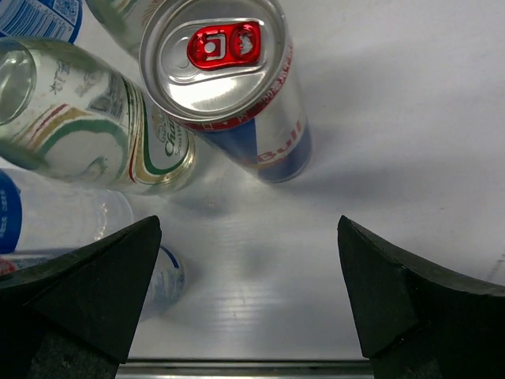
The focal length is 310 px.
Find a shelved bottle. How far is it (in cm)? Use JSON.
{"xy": [77, 122], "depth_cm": 13.0}
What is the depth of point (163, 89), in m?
0.105
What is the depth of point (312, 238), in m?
0.215
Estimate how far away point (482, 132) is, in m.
0.198
